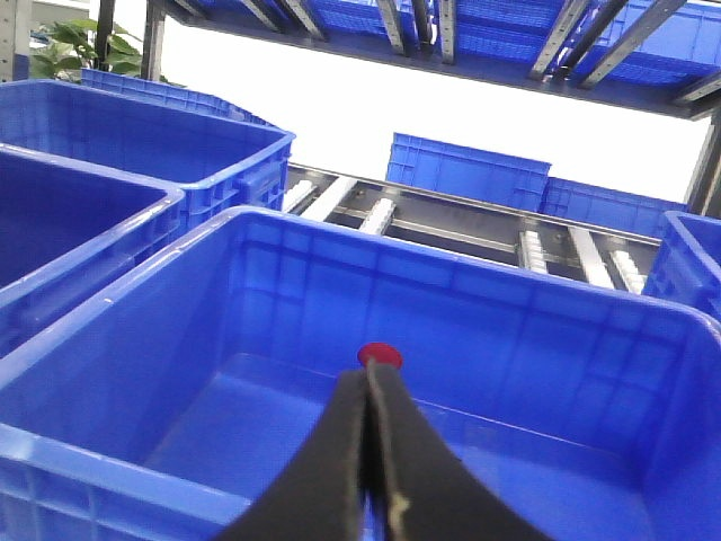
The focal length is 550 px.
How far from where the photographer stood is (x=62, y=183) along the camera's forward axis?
51.0cm

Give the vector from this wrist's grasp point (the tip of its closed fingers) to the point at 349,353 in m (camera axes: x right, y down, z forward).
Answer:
(-0.015, 0.057, 0.402)

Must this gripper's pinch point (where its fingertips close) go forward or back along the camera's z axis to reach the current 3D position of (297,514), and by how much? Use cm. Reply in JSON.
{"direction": "back", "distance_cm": 5.0}

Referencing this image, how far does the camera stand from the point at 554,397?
0.488 metres

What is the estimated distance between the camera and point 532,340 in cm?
47.4

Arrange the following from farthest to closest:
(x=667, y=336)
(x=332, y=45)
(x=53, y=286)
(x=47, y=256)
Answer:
1. (x=332, y=45)
2. (x=47, y=256)
3. (x=667, y=336)
4. (x=53, y=286)

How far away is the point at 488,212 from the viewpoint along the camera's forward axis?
3.555ft

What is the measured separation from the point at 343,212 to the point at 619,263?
0.529 m

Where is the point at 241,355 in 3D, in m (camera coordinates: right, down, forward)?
(-0.121, 0.095, 0.541)

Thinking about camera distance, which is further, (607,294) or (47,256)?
(47,256)

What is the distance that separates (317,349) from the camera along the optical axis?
52.6 centimetres

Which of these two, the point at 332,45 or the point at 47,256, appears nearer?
the point at 47,256

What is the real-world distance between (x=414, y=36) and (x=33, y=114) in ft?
2.940

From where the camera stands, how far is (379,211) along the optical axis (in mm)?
1024

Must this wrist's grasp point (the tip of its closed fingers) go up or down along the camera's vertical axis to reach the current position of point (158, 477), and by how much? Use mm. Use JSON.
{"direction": "down", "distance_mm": 56}

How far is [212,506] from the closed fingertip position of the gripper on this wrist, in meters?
0.135

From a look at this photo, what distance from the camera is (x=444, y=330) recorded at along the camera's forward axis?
1.602 feet

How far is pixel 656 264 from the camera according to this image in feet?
2.199

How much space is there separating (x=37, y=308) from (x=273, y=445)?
0.693 feet

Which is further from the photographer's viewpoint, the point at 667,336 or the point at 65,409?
the point at 667,336

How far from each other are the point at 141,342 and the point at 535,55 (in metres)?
1.225

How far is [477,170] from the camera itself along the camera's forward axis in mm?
1191

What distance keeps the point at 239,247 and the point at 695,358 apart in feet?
1.249

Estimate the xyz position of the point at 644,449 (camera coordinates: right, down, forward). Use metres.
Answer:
(0.236, 0.160, 0.469)

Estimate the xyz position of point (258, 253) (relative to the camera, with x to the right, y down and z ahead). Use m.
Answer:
(-0.097, -0.005, 0.501)

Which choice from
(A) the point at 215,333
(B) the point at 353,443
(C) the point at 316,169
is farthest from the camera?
(C) the point at 316,169

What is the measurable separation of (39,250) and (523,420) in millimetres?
488
